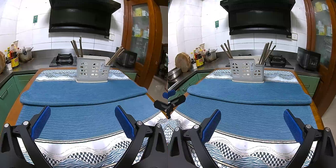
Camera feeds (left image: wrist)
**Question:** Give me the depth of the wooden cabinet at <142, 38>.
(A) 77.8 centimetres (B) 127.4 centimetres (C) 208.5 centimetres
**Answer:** (A)

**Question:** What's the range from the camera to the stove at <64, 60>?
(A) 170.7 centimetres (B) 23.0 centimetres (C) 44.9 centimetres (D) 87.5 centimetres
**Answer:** (D)

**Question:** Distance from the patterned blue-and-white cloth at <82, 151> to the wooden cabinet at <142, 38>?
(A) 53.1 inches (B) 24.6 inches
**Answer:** (A)

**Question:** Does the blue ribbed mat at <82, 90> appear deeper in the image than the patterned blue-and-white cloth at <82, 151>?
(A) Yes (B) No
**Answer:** (A)

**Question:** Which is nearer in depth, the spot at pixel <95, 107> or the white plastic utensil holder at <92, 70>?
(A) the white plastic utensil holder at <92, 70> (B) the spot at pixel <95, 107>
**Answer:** (B)

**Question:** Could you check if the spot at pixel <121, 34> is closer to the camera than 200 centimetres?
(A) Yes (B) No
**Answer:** (A)

